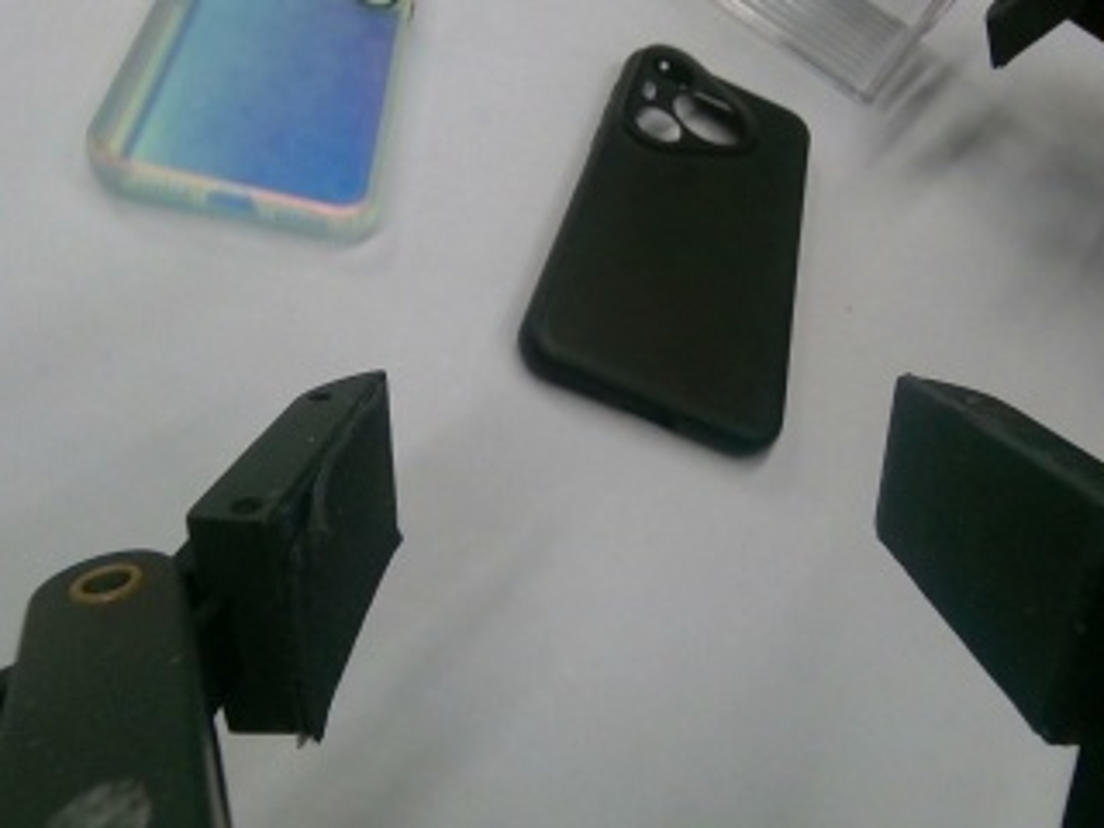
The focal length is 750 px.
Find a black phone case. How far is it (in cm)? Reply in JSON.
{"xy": [657, 329], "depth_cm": 21.2}
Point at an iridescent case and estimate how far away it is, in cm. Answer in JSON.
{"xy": [239, 129], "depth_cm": 21.6}
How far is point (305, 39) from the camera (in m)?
0.244
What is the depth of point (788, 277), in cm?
24.1
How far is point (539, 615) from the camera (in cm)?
16.9
